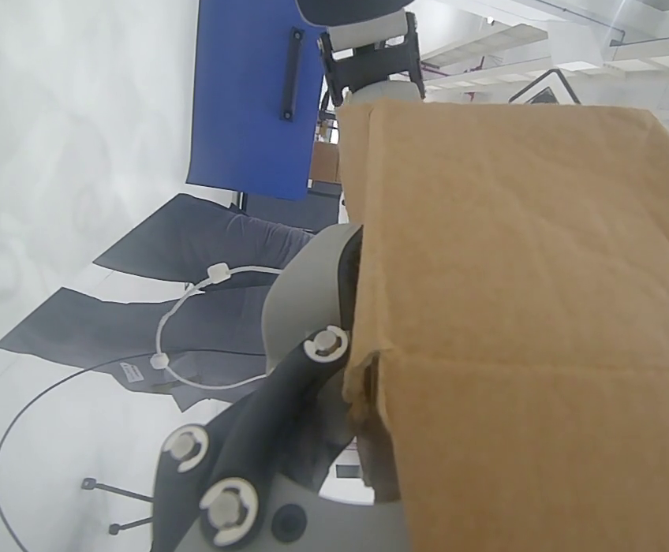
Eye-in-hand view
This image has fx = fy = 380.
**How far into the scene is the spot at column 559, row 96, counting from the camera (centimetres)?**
That's 19.6 centimetres.

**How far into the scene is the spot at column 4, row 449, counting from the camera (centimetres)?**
That's 129.6 centimetres.

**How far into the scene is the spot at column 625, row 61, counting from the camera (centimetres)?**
That's 448.4 centimetres.

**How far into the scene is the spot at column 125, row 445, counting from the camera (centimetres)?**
That's 227.5 centimetres.

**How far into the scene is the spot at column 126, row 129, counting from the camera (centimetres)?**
That's 36.1 centimetres.

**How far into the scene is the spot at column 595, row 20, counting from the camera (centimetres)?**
That's 456.6 centimetres.

